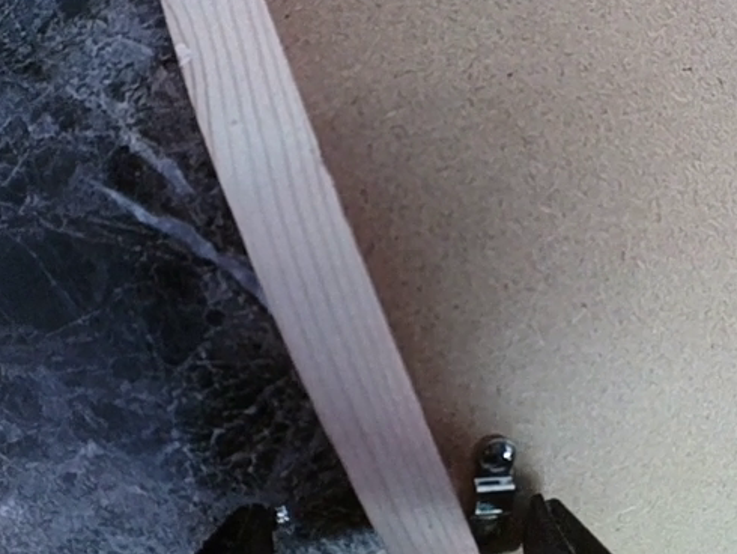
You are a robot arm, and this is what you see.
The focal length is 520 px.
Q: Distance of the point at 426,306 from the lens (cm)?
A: Roughly 9.6 cm.
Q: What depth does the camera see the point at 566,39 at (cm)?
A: 8.8 cm from the camera.
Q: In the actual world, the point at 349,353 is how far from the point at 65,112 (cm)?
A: Close to 7.1 cm.
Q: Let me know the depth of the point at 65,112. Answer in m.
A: 0.085 m from the camera.
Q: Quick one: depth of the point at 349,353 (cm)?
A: Close to 8.4 cm.
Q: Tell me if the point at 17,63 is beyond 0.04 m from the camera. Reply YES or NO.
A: YES.
